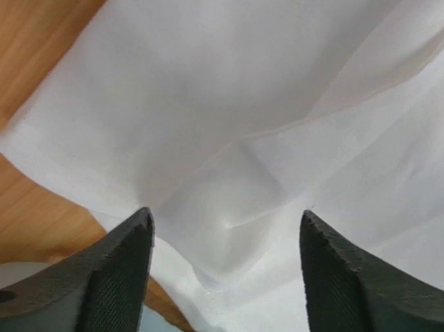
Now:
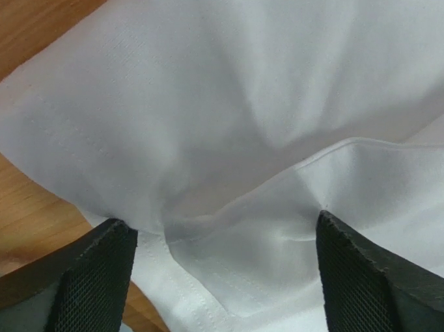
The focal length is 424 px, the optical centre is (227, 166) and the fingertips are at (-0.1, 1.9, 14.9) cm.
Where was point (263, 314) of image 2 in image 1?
[253, 291]
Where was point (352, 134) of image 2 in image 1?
[260, 117]
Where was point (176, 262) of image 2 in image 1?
[169, 247]
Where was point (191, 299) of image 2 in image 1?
[190, 278]
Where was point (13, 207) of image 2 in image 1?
[50, 212]
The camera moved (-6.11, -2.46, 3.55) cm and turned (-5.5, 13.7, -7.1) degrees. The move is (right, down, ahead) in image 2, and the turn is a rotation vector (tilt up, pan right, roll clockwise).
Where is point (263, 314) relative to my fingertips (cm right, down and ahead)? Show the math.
Same point in image 1: (253, 291)
Lens distortion: small
With the camera's turn undone = (253, 291) rotated by (5.5, -13.7, 7.1) degrees = (138, 246)
Parallax in x = 138 - 263 = -125 px
Pixels from centre = 138 - 227 = -89 px
Depth = (focal length * move right - pixels from centre * move ahead) / parallax = (424 * (-6.11) - (-89) * 3.55) / (-125) = (-2590.64 - (-315.95)) / (-125) = -2274.69 / (-125) = 18.2 cm
Right of the camera = (x - centre x) * depth / focal length = (263 - 227) * 18.2 / 424 = 1.5 cm
Down from the camera = (y - centre y) * depth / focal length = (314 - 166) * 18.2 / 424 = 6.4 cm
From the fingertips = (right, down, depth) - fingertips = (1.5, 6.4, 18.2) - (-0.1, 1.9, 14.9) = (1.6, 4.5, 3.3) cm
Between the fingers? no
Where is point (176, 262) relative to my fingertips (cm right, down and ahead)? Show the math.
Same point in image 1: (169, 247)
Lens distortion: small
With the camera's turn undone = (169, 247) rotated by (5.5, -13.7, 7.1) degrees = (54, 195)
Parallax in x = 54 - 176 = -122 px
Pixels from centre = 54 - 227 = -173 px
Depth = (focal length * move right - pixels from centre * move ahead) / parallax = (424 * (-6.11) - (-173) * 3.55) / (-122) = (-2590.64 - (-614.15)) / (-122) = -1976.49 / (-122) = 16.2 cm
Right of the camera = (x - centre x) * depth / focal length = (176 - 227) * 16.2 / 424 = -1.9 cm
Down from the camera = (y - centre y) * depth / focal length = (262 - 166) * 16.2 / 424 = 3.7 cm
From the fingertips = (right, down, depth) - fingertips = (-1.9, 3.7, 16.2) - (-0.1, 1.9, 14.9) = (-1.8, 1.8, 1.3) cm
Between the fingers? no
